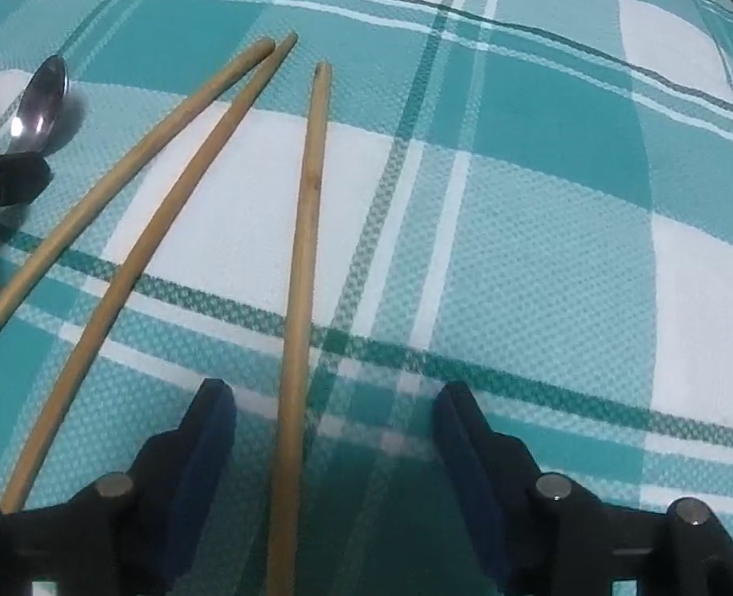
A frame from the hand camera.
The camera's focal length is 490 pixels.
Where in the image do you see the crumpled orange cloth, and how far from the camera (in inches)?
I'd need a view that shows the crumpled orange cloth, and this one doesn't.
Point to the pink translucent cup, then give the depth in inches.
No pink translucent cup in view, so I can't say.
Find the teal checked cloth. Give the pixel, then the depth in inches.
(542,153), 7 inches
